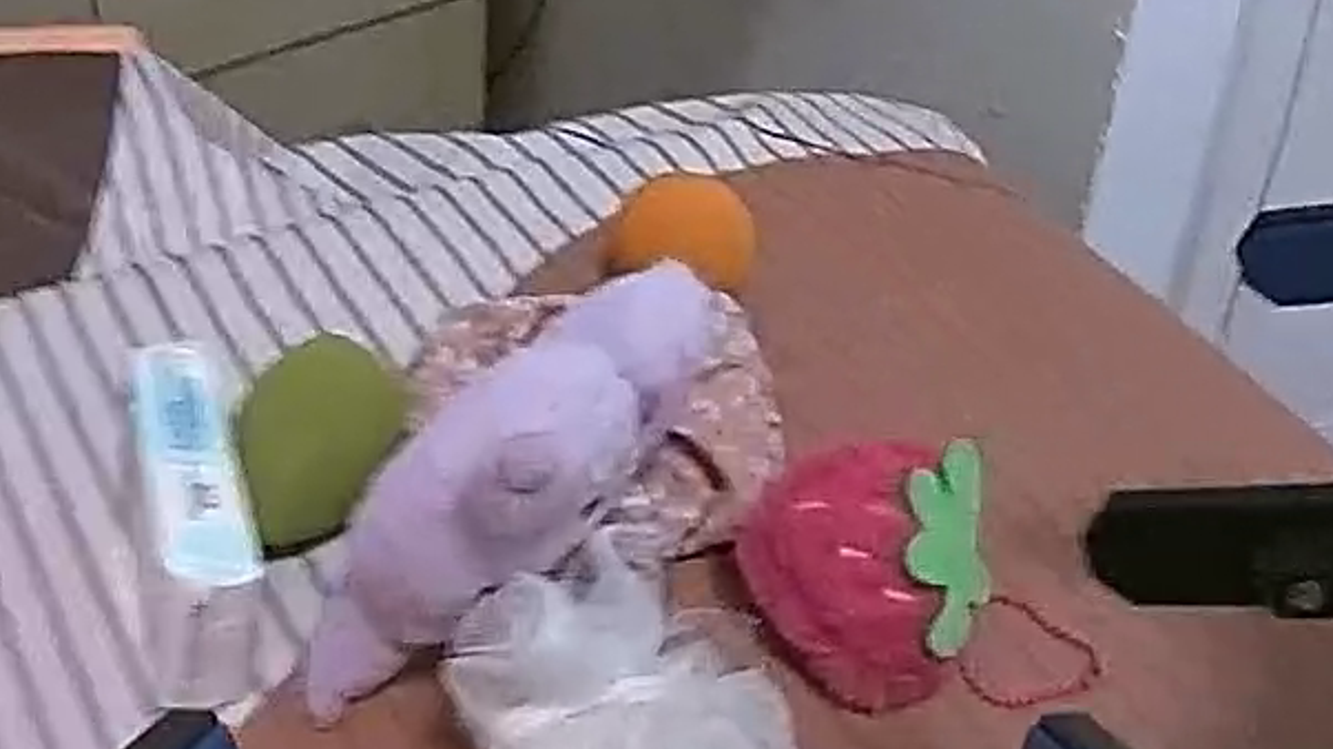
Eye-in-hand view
Input: Can you tell me if the tissue pack is right or left of the red strawberry plush at (855,575) in this shot?
Output: left
Input: Based on the photo, is the red strawberry plush at (855,575) too wide to grip with fingers that open to 3 cm? (Y/N)
Output: Y
Input: Horizontal direction for moving the tissue pack to the purple plush at (512,475)? (left/right)
Output: right
Input: The red strawberry plush at (855,575) is the target. Which way does the green ball have to move in the image to reach it, right or left?
Output: right
Input: Should the green ball go down or up in the frame in order to reach the red strawberry plush at (855,575)?
Output: down
